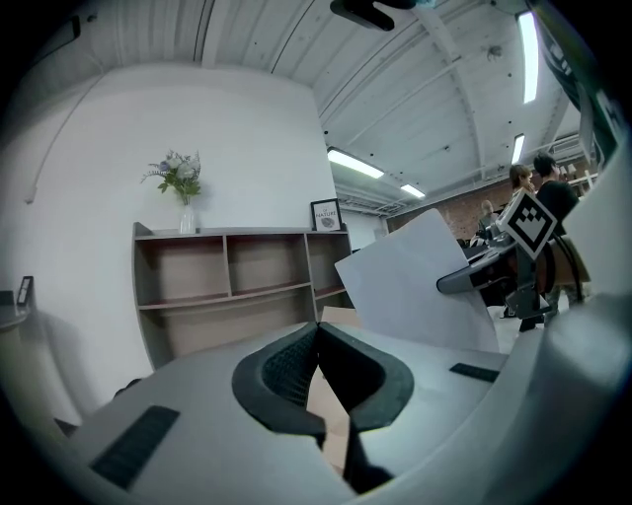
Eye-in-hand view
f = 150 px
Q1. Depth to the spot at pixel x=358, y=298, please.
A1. In this image, the depth of the spot at pixel x=358, y=298 is roughly 27.0 cm.

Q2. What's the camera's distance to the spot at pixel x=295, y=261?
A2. The distance between the lens and the spot at pixel x=295, y=261 is 72.5 cm.

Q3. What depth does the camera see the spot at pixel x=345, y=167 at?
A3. The spot at pixel x=345, y=167 has a depth from the camera of 286.0 cm.

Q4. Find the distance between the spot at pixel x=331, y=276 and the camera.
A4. Measured from the camera, the spot at pixel x=331, y=276 is 85.4 cm away.

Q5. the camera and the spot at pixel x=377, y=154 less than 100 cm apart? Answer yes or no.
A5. no

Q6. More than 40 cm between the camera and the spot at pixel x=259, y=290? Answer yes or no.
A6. yes

